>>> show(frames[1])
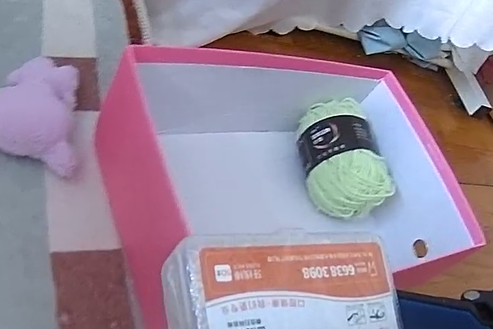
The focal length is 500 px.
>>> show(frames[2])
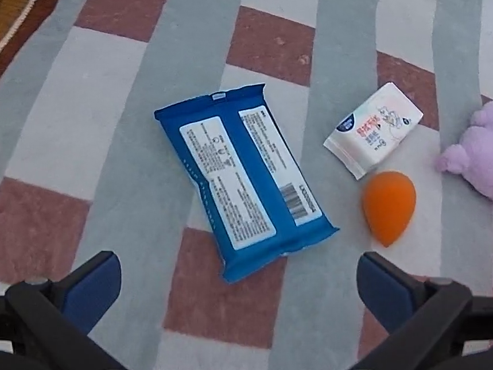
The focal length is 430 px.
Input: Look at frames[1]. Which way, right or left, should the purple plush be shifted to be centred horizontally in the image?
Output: right
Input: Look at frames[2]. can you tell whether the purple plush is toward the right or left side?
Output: right
